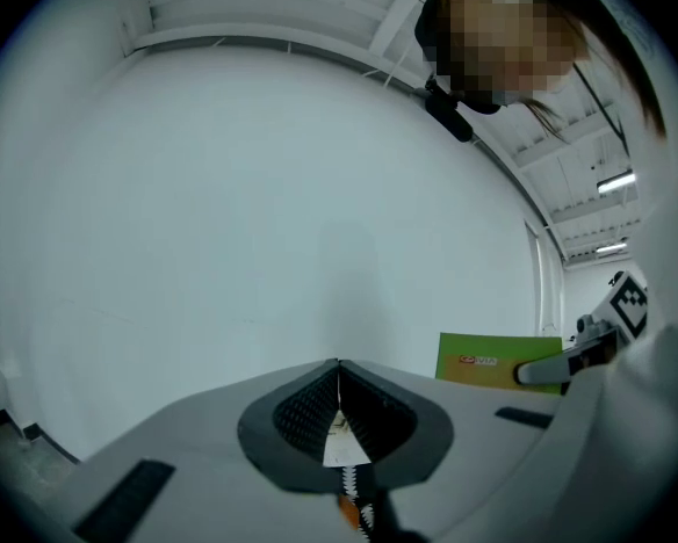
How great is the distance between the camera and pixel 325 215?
22.81 inches

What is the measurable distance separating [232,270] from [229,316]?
12.7 cm

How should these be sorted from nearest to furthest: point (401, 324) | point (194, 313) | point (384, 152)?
1. point (194, 313)
2. point (401, 324)
3. point (384, 152)

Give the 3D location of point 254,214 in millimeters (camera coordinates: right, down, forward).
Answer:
(-261, -179, 499)

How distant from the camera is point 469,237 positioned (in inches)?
34.23

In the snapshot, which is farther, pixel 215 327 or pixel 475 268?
pixel 475 268

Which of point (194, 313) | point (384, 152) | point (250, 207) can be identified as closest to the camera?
point (194, 313)

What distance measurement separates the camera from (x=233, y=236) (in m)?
0.468

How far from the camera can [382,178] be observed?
2.317 feet

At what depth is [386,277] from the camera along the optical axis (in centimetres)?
61.6

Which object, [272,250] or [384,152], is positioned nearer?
[272,250]

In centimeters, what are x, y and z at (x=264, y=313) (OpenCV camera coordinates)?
(-21.1, 12.0, 46.4)

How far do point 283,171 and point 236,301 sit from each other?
0.462m

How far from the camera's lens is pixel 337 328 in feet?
1.723

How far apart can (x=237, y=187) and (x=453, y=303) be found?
98.8 cm

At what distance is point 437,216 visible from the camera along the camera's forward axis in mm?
790

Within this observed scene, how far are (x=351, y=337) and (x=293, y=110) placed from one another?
3.226ft

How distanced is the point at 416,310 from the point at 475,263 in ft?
1.810

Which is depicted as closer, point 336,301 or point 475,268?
point 336,301

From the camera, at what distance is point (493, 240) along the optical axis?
0.993m

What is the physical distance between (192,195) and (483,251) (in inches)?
57.19

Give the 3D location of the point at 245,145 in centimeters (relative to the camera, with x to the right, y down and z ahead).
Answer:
(-34.7, -46.9, 52.1)

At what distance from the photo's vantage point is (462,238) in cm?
83.9
